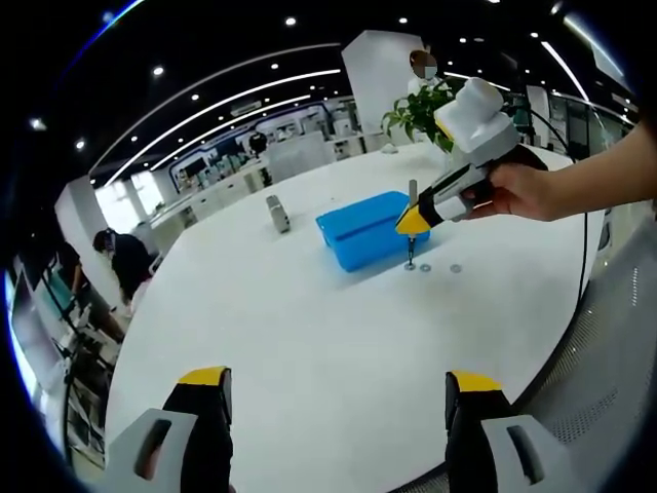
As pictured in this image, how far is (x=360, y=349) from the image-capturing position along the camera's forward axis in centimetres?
21.5

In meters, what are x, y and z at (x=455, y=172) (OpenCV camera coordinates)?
(0.133, -0.106, 0.209)

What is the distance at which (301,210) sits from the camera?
22.96 inches

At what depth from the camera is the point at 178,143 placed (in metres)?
3.45

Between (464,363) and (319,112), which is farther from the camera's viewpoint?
(319,112)

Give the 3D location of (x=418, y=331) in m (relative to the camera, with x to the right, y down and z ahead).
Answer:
(0.083, 0.071, 0.213)

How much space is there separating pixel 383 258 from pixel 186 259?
0.61 meters

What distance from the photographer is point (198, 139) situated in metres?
3.68

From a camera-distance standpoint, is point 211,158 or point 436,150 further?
point 211,158

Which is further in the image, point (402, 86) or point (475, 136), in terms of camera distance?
point (402, 86)

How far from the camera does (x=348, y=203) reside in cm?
53.3

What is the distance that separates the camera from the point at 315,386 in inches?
7.54

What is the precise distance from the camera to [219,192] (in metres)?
2.12

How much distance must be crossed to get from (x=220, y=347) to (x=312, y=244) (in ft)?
0.81

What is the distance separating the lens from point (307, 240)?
430mm

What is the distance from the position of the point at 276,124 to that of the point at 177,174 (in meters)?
2.77

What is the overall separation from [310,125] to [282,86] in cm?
205.3

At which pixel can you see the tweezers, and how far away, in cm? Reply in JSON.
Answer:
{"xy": [412, 241], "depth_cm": 27.0}
